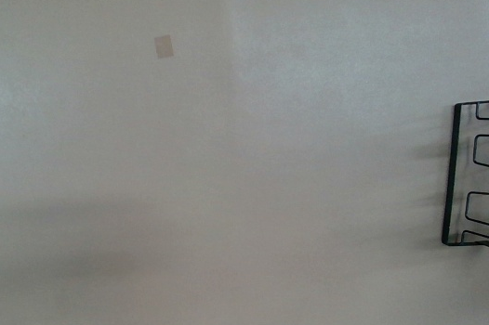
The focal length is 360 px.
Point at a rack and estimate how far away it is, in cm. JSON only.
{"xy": [463, 177], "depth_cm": 56.5}
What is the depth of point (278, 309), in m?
0.61
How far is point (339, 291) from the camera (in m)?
0.61
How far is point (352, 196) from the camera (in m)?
0.57
